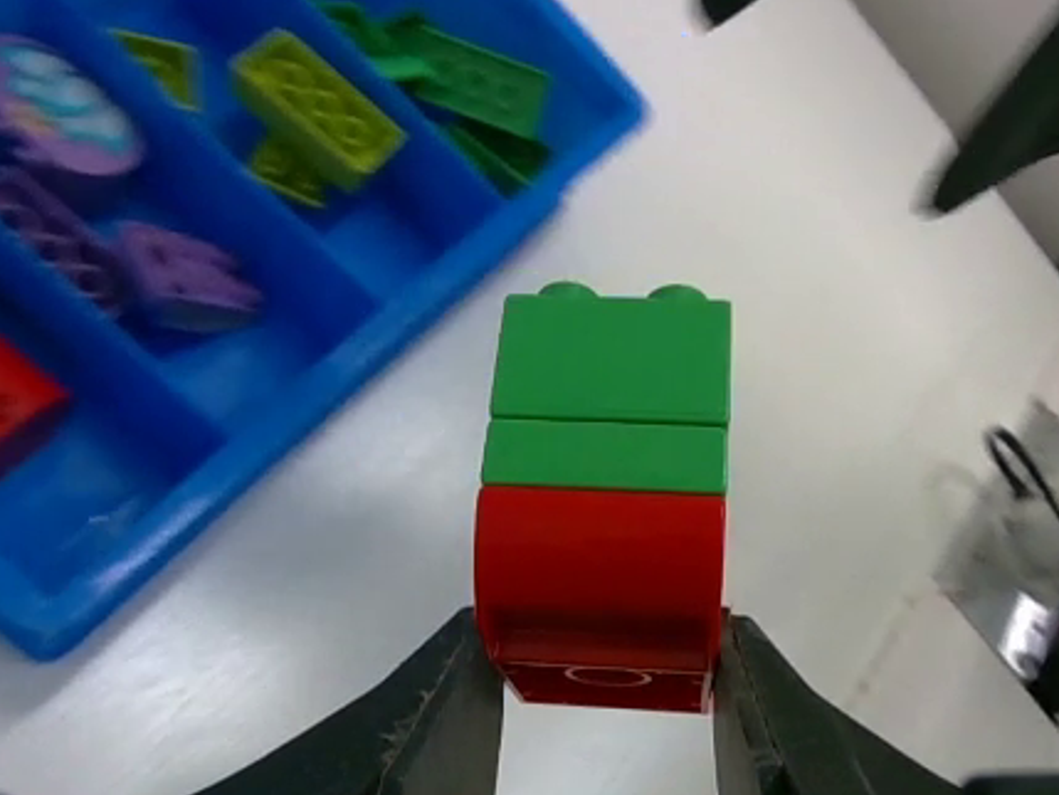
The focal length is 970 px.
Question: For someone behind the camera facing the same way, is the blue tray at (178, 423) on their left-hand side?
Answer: yes

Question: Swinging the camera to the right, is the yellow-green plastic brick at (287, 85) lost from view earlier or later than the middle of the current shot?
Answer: earlier

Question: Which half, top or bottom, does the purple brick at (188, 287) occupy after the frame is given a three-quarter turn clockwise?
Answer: bottom

